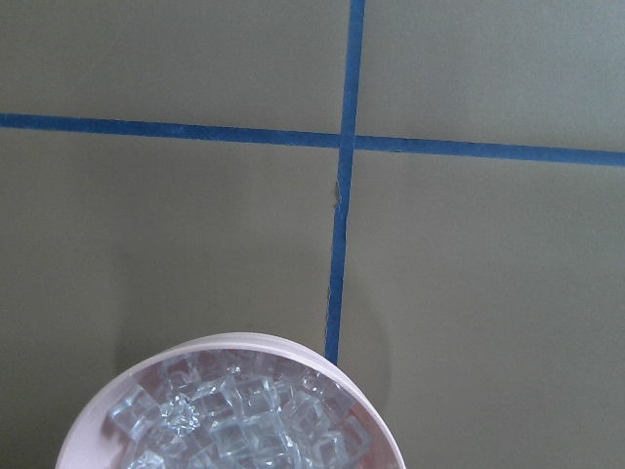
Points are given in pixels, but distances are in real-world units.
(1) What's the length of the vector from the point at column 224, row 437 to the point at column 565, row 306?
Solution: approx 26.3 cm
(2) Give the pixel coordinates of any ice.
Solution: column 243, row 421
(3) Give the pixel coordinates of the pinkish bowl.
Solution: column 235, row 342
